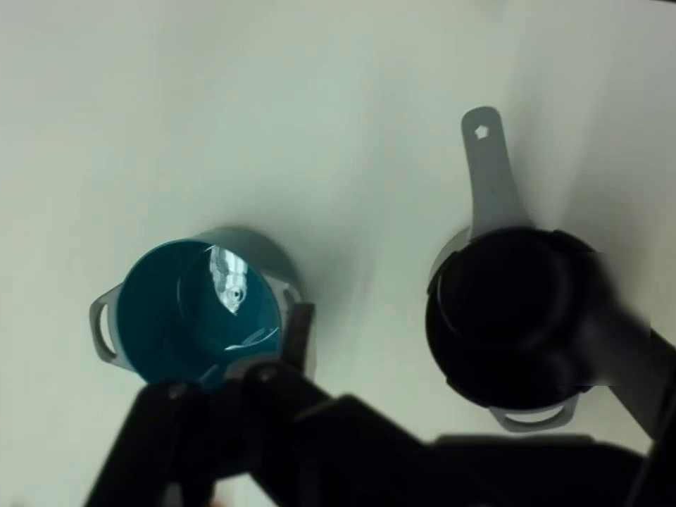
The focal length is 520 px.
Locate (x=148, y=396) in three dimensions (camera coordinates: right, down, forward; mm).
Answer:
(-39, 29, 107)

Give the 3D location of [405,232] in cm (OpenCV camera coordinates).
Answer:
(5.1, -1.6, 39.0)

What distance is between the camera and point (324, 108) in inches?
15.12

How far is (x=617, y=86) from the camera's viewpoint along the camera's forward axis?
0.35m

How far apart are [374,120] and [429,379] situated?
20.6 cm

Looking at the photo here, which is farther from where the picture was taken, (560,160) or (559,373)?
(560,160)

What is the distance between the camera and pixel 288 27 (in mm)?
378

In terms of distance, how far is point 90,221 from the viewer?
43.2 cm

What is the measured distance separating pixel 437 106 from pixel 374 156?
0.06 metres

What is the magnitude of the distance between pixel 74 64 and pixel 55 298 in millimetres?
194

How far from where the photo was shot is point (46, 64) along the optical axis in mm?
413

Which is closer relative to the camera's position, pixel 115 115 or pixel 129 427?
pixel 129 427

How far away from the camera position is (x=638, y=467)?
0.08 m

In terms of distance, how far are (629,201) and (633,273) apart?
0.172 ft

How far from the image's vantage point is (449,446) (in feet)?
0.31

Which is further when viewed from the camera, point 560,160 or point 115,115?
point 115,115

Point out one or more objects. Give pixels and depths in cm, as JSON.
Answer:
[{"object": "dark pan", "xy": [484, 317], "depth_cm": 38.9}]

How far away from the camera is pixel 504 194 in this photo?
11.95 inches
